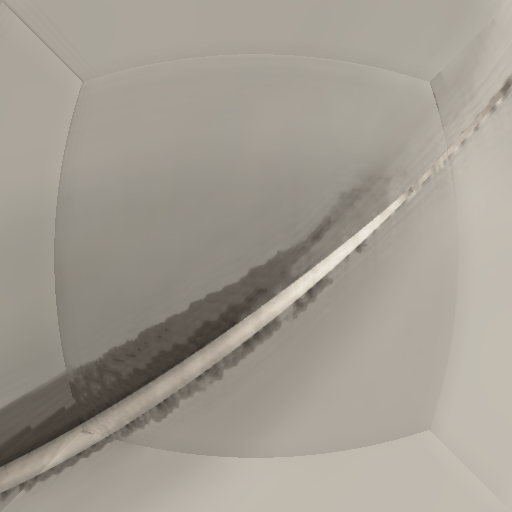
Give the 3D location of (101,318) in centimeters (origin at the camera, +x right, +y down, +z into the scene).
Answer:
(-11.9, 4.8, 16.9)

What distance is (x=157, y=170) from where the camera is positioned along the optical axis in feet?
0.32

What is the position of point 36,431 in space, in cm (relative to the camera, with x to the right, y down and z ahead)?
(-48.6, 38.9, 32.2)

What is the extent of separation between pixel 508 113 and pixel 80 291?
1.806ft

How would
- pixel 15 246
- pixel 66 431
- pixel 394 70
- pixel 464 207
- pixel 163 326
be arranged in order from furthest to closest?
pixel 66 431 > pixel 163 326 > pixel 394 70 > pixel 464 207 > pixel 15 246

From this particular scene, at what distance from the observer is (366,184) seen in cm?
46.8

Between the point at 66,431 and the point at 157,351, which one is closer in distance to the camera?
the point at 157,351

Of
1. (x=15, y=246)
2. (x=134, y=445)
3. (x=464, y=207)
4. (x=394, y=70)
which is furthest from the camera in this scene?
(x=134, y=445)

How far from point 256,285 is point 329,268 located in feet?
4.86

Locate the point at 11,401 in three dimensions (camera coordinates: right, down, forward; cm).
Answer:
(-25.3, 15.0, 14.7)

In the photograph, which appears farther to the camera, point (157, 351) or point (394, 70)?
point (157, 351)

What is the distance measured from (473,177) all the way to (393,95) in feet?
0.34

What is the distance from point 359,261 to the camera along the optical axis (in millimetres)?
416

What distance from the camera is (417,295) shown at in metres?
0.07

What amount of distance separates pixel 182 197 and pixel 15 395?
0.26 meters

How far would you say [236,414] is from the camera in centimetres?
10.0

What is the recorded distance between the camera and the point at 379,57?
0.382ft

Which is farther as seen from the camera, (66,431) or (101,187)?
(66,431)

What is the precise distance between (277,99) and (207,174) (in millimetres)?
51

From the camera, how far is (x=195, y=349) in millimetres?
990

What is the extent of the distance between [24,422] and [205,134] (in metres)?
0.48

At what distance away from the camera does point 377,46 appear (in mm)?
105

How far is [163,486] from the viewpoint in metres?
0.06
